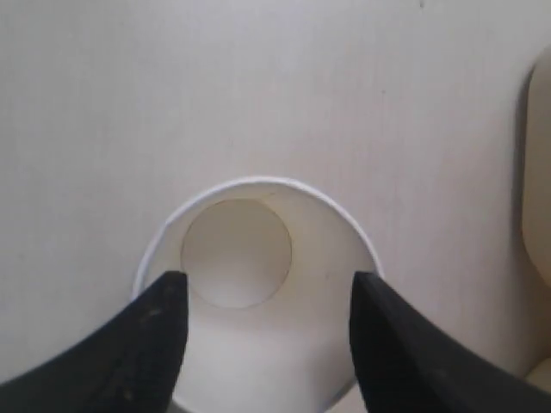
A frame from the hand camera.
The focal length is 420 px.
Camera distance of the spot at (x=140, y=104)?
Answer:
19.6 centimeters
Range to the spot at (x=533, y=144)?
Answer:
23.2 centimeters
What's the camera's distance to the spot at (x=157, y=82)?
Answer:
19.8 centimeters
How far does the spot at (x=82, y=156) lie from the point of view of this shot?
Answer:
19.1 centimeters
